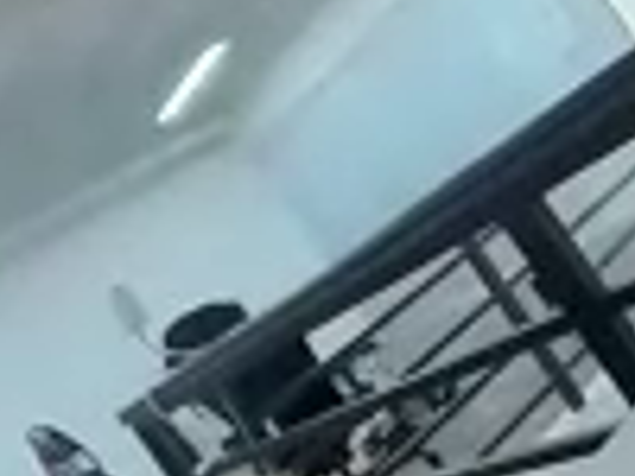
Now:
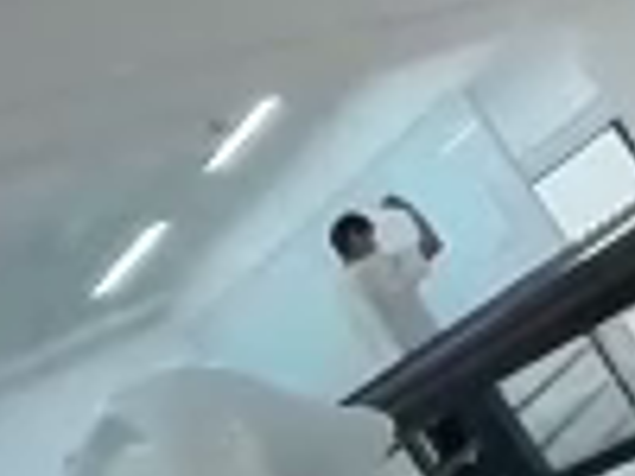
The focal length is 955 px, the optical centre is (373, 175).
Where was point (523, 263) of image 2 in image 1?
[584, 72]
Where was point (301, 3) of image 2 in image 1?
out of view
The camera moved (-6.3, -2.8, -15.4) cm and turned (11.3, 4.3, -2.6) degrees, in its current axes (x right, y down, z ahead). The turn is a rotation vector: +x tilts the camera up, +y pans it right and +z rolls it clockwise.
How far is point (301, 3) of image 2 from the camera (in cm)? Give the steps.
Same point in image 1: out of view, so can't triangulate
Estimated depth ~ 438.5 cm
